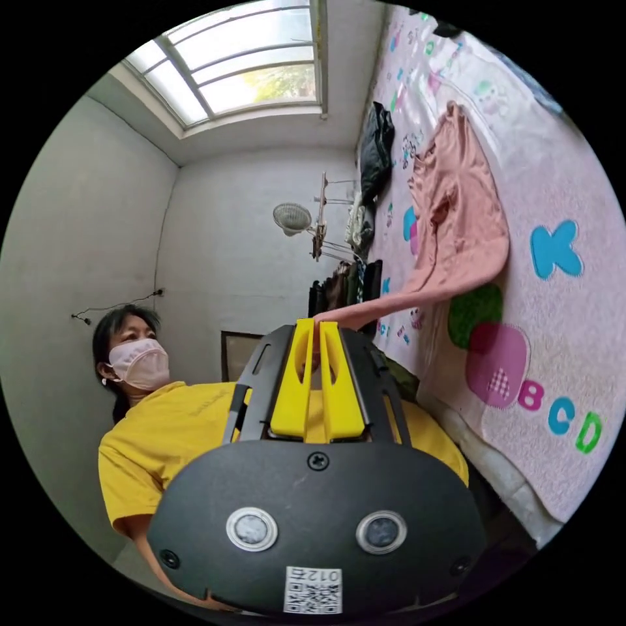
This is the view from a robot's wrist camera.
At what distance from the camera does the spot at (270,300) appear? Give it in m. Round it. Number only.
2.1
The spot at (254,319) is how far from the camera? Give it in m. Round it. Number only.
2.1
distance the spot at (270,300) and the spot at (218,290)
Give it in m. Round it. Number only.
0.7
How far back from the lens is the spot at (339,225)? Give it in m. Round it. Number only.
1.8
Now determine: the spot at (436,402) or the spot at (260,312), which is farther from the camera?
spot at (260,312)
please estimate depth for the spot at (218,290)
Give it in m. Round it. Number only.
2.0
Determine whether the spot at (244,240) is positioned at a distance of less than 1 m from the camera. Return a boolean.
False
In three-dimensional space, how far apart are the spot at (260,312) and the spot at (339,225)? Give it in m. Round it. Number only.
1.3
